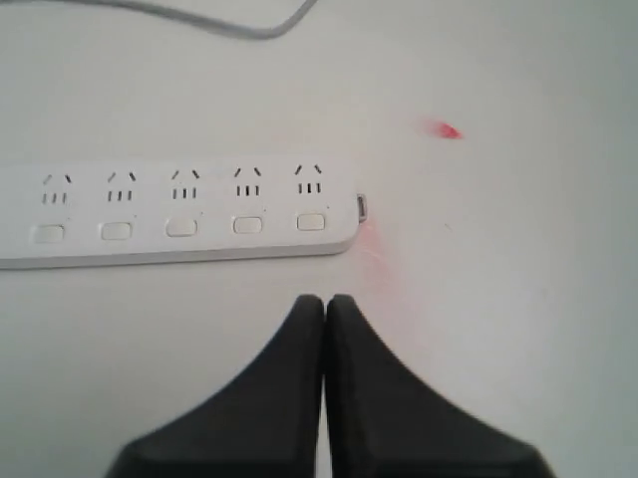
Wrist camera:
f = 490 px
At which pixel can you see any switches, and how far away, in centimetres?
180,227, 32.4 centimetres
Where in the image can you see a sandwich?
I don't see any sandwich in this image.
